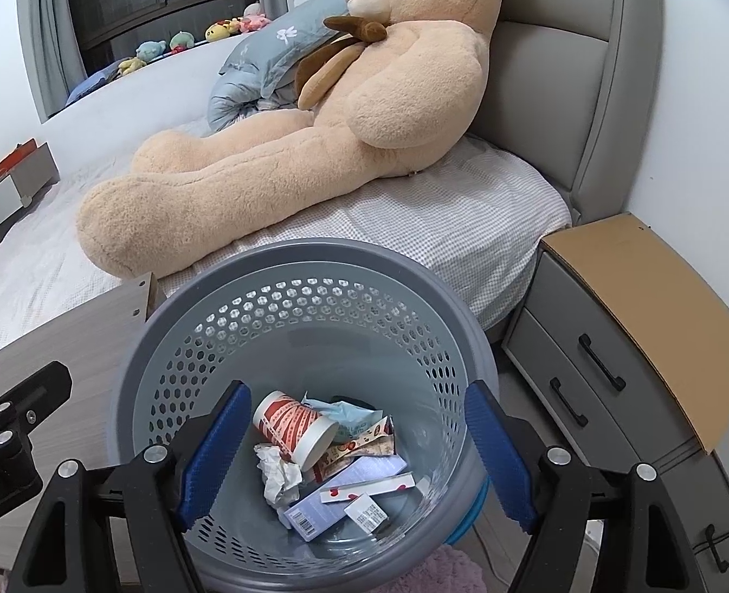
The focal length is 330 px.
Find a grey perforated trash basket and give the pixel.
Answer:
(302, 285)

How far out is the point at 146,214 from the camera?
1.234 ft

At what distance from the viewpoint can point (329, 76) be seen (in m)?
0.593

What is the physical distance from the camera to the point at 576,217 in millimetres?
615

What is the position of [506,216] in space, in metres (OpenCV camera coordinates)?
(0.250, -0.143, 0.539)

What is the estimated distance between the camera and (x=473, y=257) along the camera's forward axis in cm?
52.0

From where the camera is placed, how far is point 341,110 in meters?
0.575

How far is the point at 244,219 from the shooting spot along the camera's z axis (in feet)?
1.593

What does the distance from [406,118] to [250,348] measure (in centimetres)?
36.6

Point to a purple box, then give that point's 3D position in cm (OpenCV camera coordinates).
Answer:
(316, 513), at (-5.2, 23.9, 30.9)

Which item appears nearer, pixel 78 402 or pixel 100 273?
pixel 78 402

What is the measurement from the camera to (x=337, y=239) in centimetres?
27.4

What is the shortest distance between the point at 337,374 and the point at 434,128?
1.226ft

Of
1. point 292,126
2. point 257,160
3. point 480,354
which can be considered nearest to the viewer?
point 480,354

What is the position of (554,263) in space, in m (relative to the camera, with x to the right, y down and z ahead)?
(0.345, -0.063, 0.535)

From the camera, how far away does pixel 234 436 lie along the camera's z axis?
0.093m

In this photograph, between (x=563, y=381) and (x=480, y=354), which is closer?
(x=480, y=354)

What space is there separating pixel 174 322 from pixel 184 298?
0.074ft

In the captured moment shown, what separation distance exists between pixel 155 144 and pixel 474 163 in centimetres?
70.3

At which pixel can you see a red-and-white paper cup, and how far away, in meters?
[291,426], 0.328 meters
